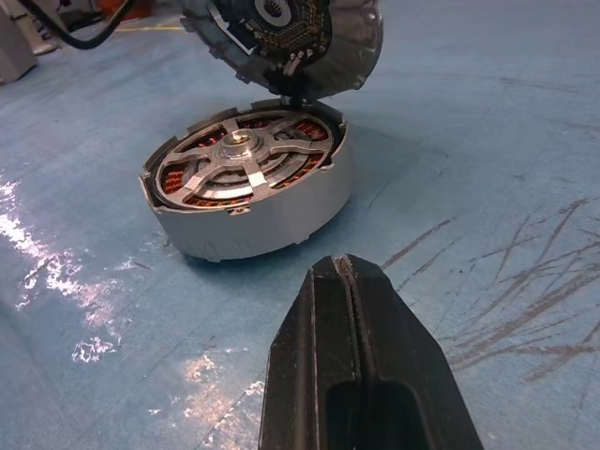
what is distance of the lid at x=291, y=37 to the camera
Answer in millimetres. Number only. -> 173
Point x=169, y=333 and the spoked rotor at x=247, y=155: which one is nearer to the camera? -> point x=169, y=333
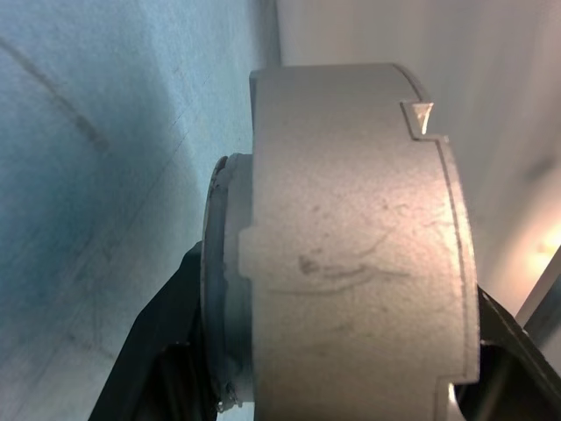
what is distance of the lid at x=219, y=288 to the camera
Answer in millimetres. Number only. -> 65
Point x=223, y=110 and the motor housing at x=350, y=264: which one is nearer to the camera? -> motor housing at x=350, y=264
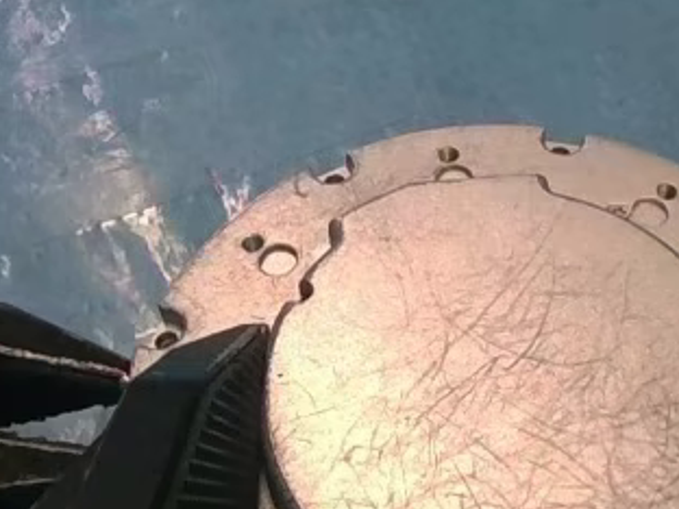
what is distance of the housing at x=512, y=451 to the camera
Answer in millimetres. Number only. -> 90
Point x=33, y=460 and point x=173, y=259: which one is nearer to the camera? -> point x=33, y=460
